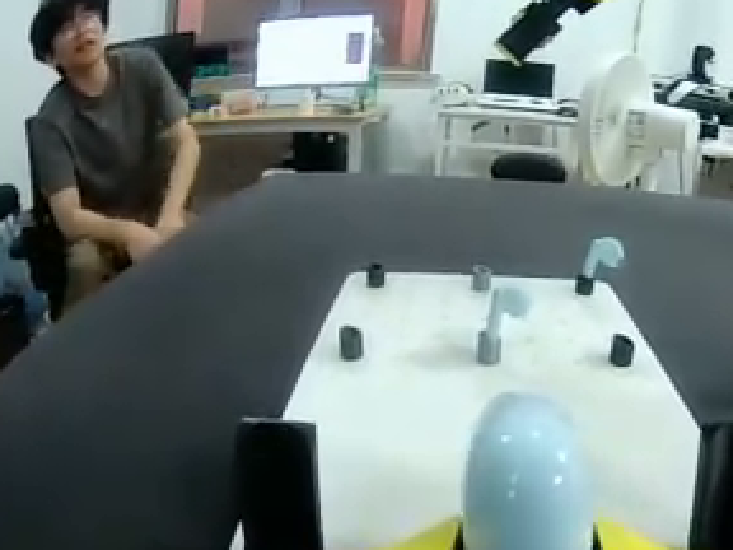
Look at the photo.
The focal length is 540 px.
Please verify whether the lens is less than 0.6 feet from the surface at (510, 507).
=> yes
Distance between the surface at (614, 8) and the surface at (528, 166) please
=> 4.1 feet
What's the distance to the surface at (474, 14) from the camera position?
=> 8.1 feet
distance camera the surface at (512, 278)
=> 1.0 feet
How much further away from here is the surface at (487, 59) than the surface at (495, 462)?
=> 7.4 feet
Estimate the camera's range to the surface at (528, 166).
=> 6.0 feet
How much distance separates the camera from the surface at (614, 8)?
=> 7.5 feet
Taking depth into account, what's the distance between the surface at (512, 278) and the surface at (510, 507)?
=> 0.8 feet
